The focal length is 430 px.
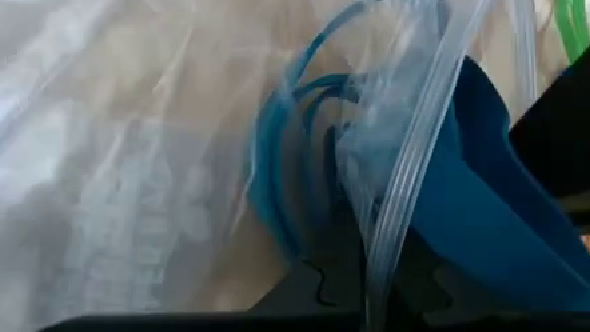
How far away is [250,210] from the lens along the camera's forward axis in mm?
111

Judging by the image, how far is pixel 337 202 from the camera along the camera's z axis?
0.12 meters

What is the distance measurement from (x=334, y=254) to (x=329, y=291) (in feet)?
0.04

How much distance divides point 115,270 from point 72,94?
0.04 meters

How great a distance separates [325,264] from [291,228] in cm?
4.3

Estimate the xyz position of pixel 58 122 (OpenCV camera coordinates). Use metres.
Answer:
(-0.049, -0.009, 0.091)

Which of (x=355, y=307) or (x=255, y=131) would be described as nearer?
(x=355, y=307)

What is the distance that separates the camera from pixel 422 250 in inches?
3.05

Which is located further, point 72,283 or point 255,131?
point 255,131

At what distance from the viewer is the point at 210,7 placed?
11.2cm

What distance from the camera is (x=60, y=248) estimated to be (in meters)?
0.09

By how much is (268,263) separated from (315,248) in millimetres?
37

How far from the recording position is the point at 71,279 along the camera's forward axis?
9.0cm

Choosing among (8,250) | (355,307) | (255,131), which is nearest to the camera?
(355,307)

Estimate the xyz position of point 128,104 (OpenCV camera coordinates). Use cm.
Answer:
(-3.7, -1.4, 9.9)

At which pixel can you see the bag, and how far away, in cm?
(91,106), 9.5 cm

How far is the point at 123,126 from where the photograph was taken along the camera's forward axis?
0.10m

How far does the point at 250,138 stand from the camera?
11.3 centimetres
